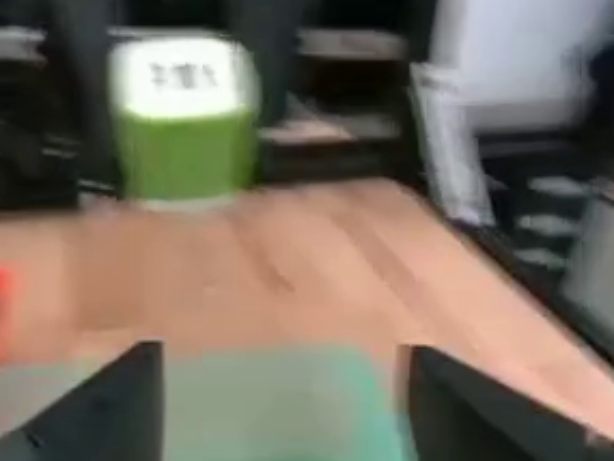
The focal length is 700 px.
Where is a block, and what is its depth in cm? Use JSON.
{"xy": [184, 121], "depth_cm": 17.6}
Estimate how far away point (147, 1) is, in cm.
25.7
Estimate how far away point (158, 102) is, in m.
0.177
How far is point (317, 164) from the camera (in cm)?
68.3
